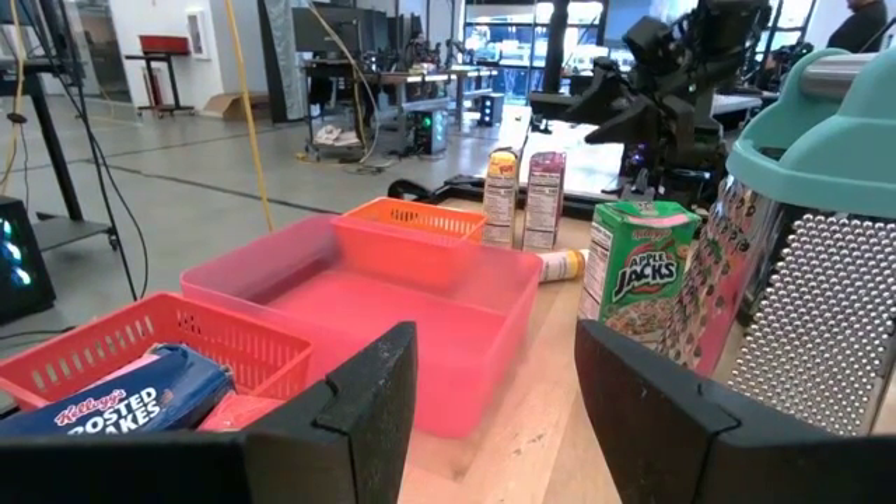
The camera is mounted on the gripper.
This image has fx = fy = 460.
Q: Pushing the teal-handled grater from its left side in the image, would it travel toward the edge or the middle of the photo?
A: the edge
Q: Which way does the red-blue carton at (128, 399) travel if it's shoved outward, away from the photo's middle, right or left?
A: left
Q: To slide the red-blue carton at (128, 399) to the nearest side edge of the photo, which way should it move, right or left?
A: left
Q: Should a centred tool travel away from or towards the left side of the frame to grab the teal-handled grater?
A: away from
